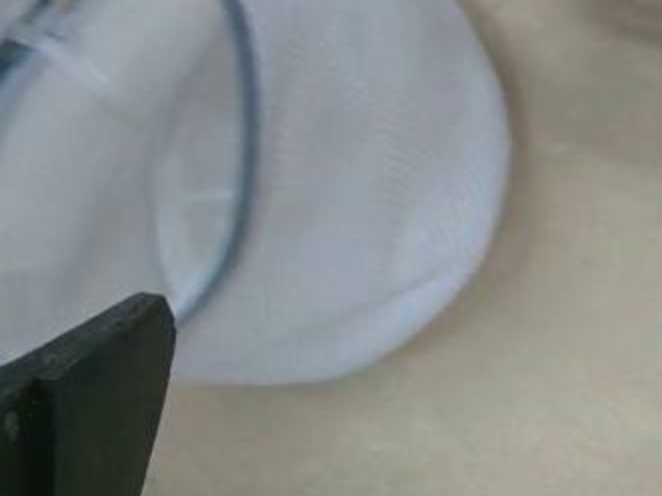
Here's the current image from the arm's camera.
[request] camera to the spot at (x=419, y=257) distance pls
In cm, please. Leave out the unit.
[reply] 27.8
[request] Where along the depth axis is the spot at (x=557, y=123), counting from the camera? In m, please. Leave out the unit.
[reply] 0.307
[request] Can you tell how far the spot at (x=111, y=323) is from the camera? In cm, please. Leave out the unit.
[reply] 13.2
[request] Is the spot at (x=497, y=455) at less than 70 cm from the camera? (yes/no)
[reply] Yes.
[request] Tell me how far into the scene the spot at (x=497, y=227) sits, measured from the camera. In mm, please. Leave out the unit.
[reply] 318
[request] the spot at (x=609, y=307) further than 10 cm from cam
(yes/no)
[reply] Yes.
